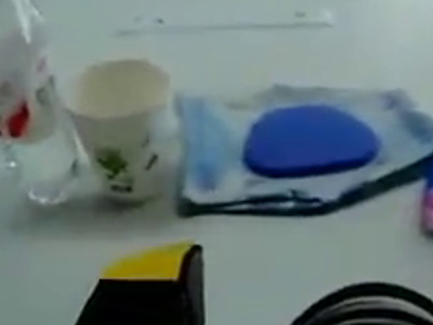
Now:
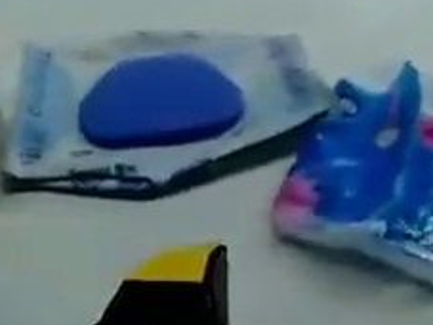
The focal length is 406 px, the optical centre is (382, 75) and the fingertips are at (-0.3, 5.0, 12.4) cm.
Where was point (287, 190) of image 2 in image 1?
[428, 201]
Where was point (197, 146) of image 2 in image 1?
[348, 174]
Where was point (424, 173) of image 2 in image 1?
out of view
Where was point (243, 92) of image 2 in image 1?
[375, 133]
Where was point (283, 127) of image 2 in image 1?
[417, 157]
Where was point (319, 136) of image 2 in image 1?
out of view
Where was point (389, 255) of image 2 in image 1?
out of view
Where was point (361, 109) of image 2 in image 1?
out of view
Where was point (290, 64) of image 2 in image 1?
[406, 111]
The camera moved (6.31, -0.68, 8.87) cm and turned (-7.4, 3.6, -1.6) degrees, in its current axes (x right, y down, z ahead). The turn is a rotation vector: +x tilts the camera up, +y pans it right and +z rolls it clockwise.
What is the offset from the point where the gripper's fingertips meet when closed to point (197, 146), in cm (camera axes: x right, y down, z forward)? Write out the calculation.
Same point in image 1: (348, 174)
Lens distortion: too large to triangulate
Depth by eye ≈ 21.7 cm
Right of the camera ≈ -10.8 cm
Down from the camera ≈ 4.1 cm
Offset = (right, down, depth) - fingertips = (-10.8, 4.1, 21.7) - (-0.3, 5.0, 12.4) = (-10.5, -0.9, 9.3) cm
Between the fingers? no
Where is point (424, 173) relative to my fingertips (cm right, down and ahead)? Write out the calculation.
Same point in image 1: out of view, so can't triangulate
Depth by eye ≈ 23.7 cm
Right of the camera = (x - centre x) × depth / focal length = (424 - 382) × 23.7 / 406 = 2.5 cm
Down from the camera = (y - centre y) × depth / focal length = (173 - 75) × 23.7 / 406 = 5.7 cm
Offset = (right, down, depth) - fingertips = (2.5, 5.7, 23.7) - (-0.3, 5.0, 12.4) = (2.8, 0.7, 11.3) cm
Between the fingers? no
